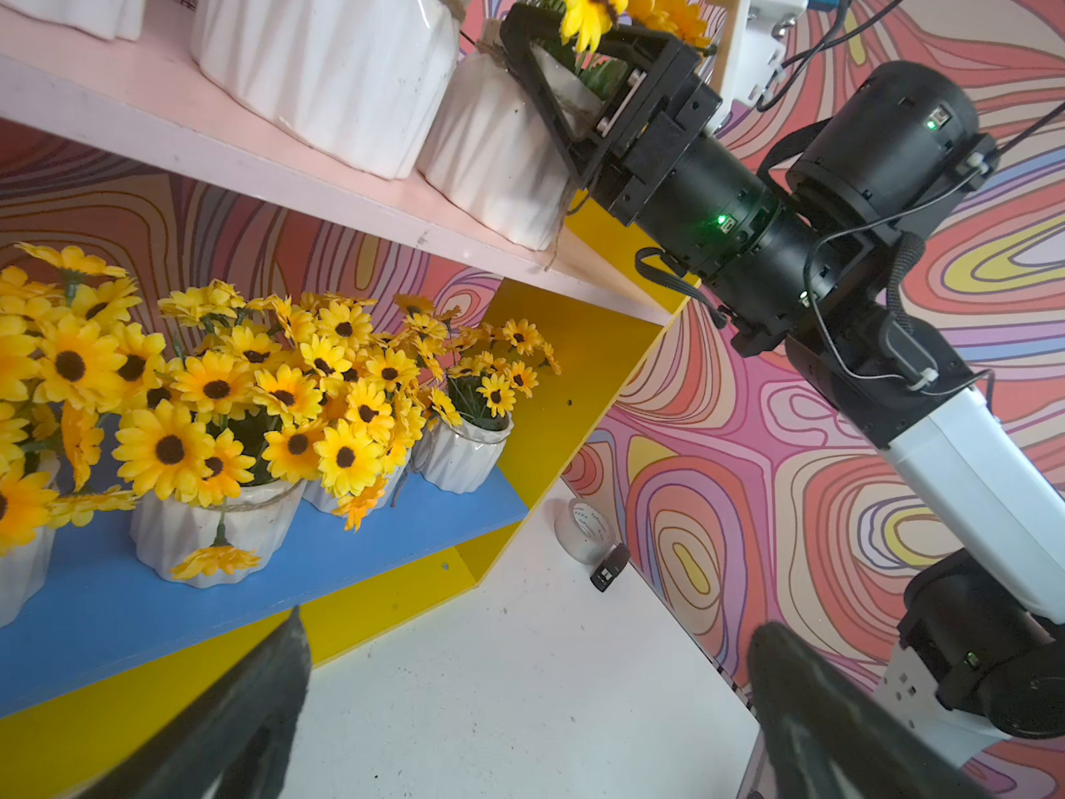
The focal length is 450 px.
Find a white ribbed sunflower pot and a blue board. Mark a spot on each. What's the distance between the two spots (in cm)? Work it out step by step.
White ribbed sunflower pot: pixel (343, 68), depth ≈ 16.1 cm
Blue board: pixel (106, 616), depth ≈ 24.8 cm
Gap in the image plane ≈ 28.1 cm
Depth gap = 24.8 − 16.1 = 8.7 cm
Straight-line distance = √(gap in the image plane² + depth gap²) = √(28.1² + 8.7²) = 29.4 cm
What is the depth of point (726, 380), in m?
0.783
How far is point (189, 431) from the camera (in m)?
0.191
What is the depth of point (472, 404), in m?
0.435
